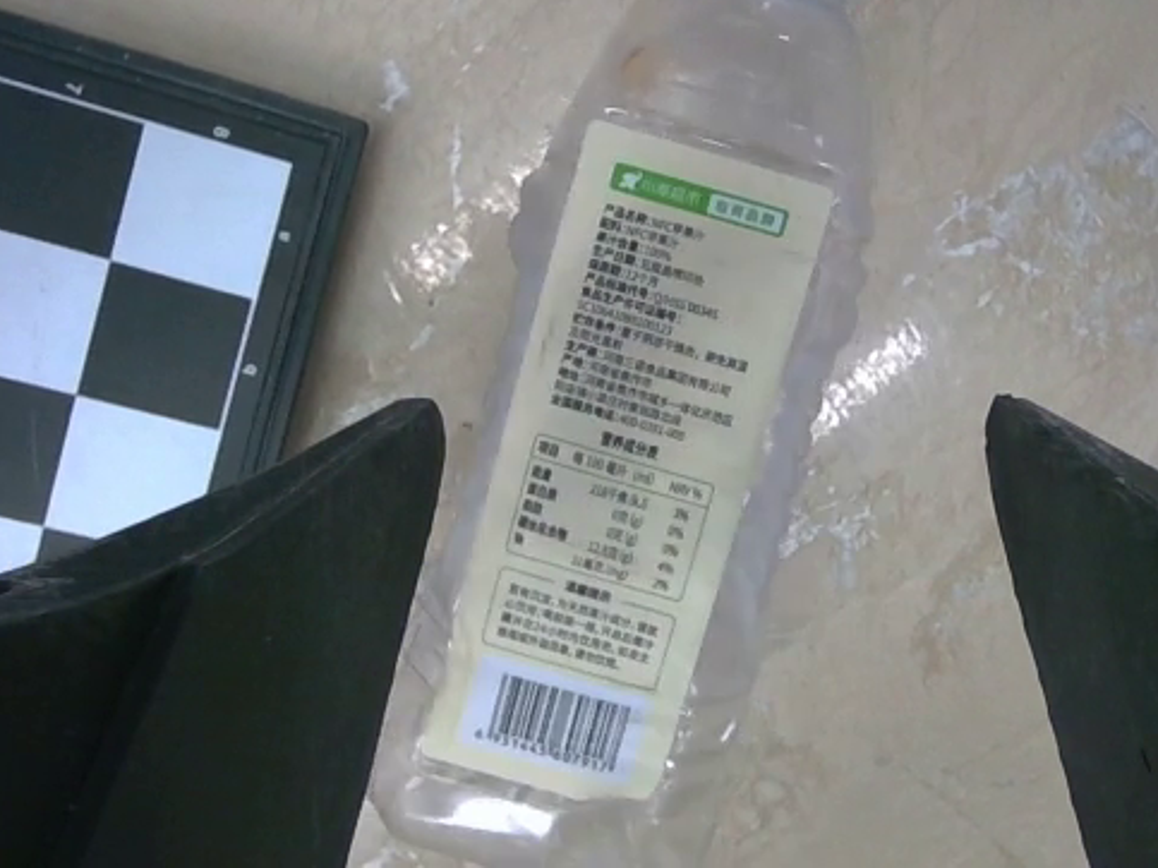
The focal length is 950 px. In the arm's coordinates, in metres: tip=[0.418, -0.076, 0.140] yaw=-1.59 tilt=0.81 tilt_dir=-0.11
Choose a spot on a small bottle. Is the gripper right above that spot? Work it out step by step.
Small bottle: pixel (689, 233)
Going straight down, the gripper lands at: (695, 381)
Offset right in the picture ≈ -0.002 m
Offset up in the picture ≈ 0.030 m
Picture right, in the arm's axes = (cos(yaw), sin(yaw)) = (cos(-1.59), sin(-1.59)) = (-0.019, -1.000)
Picture up, in the arm's axes = (-sin(yaw), cos(yaw)) = (1.000, -0.019)
Move = offset right × picture right + offset up × picture up = -0.002 × (-0.019, -1.000) + 0.030 × (1.000, -0.019) = (0.030, 0.001) m
Target = tip + move = (0.418, -0.076) + (0.030, 0.001) = (0.448, -0.075) m
Length of the move = √(0.030² + 0.001²) = 0.030 m
Lined up (within 0.02 m)? 0.030 ≥ 0.02, so no
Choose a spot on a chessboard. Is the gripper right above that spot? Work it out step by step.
Chessboard: pixel (140, 209)
Going straight down, the gripper lands at: (695, 381)
Offset right in the picture ≈ -0.135 m
Offset up in the picture ≈ 0.036 m
Picture right, in the arm's axes = (cos(yaw), sin(yaw)) = (cos(-1.59), sin(-1.59)) = (-0.019, -1.000)
Picture up, in the arm's axes = (-sin(yaw), cos(yaw)) = (1.000, -0.019)
Move = offset right × picture right + offset up × picture up = -0.135 × (-0.019, -1.000) + 0.036 × (1.000, -0.019) = (0.039, 0.134) m
Target = tip + move = (0.418, -0.076) + (0.039, 0.134) = (0.457, 0.058) m
Length of the move = √(0.039² + 0.134²) = 0.140 m
Lined up (within 0.02 m)? 0.140 ≥ 0.02, so no
